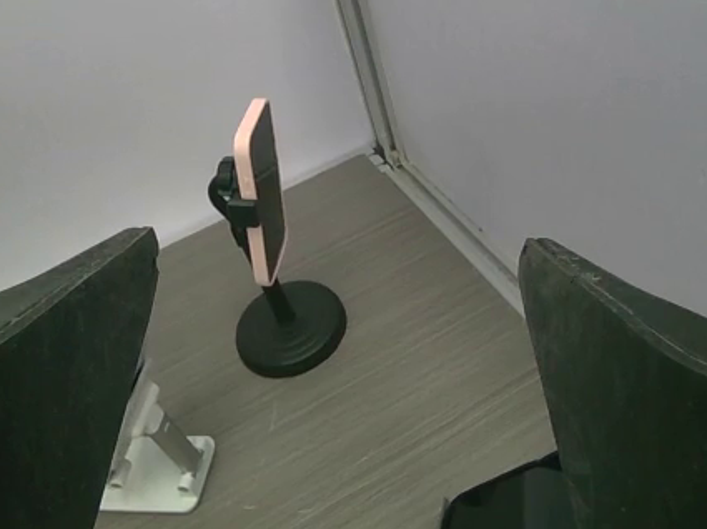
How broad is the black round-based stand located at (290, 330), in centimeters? 11.0
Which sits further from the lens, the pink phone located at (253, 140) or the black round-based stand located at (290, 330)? black round-based stand
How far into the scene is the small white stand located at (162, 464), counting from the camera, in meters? 0.553
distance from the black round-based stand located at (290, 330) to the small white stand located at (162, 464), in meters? 0.161
